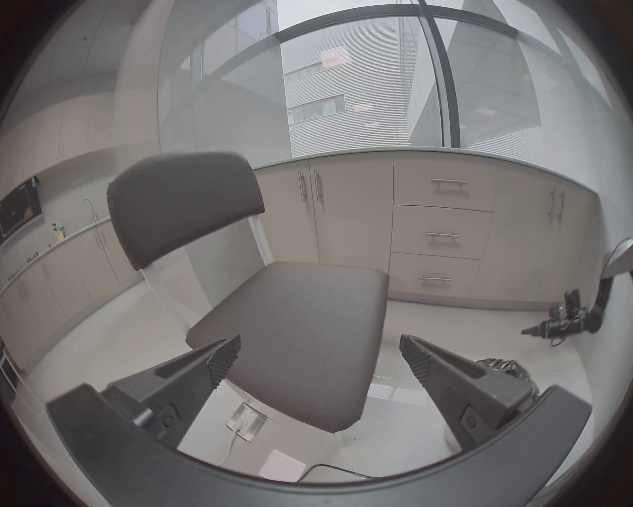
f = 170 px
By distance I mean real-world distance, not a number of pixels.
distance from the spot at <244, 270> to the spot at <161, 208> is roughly 30.4 in
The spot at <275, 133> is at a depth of 42.1 in.
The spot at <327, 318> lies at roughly 12.0 in from the camera.
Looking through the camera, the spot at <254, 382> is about 7.9 in away.
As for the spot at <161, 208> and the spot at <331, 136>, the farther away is the spot at <331, 136>.
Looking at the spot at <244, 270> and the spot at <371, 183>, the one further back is the spot at <244, 270>.
